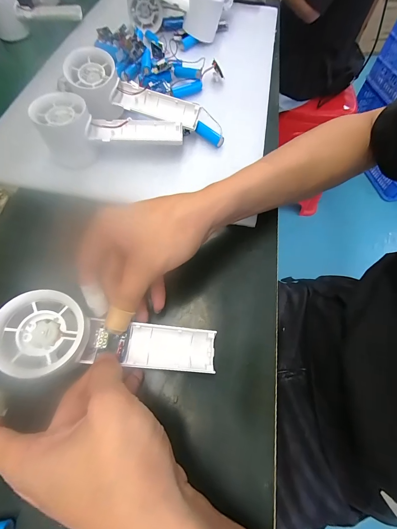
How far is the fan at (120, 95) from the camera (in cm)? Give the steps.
Edge pixels: (66, 56), (194, 130)
Physical size ~ 18.3 cm
Size in the image = sqrt((194 - 66)**2 + (130 - 56)**2) = 148 px
Focal length ~ 250 px
Distance = focal length * physical size / size in the image = 250 * 18.3 / 148 = 30.9 cm
